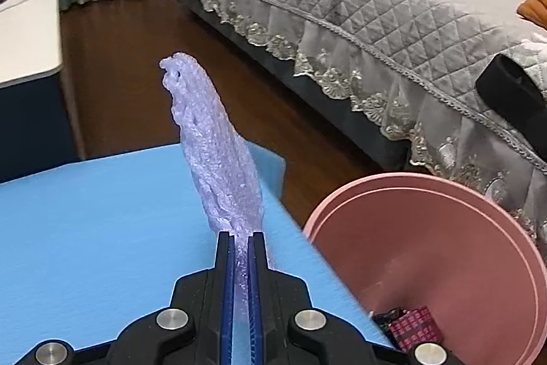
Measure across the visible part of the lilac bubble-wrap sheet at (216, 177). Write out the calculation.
True size ≈ 2.8 cm
Endpoints: (194, 185), (255, 164)
Size in pixels = sqrt((255 - 194)^2 + (185 - 164)^2) = 65 px
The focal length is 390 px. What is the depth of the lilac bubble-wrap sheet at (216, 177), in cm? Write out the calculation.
Distance = focal length * true size / size in pixels = 390 * 2.8 / 65 = 16.8 cm
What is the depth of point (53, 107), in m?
0.297
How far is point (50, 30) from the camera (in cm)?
35.7
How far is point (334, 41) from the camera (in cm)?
75.7
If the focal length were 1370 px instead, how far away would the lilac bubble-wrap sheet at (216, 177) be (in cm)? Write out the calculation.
Distance = focal length * true size / size in pixels = 1370 * 2.8 / 65 = 59.0 cm
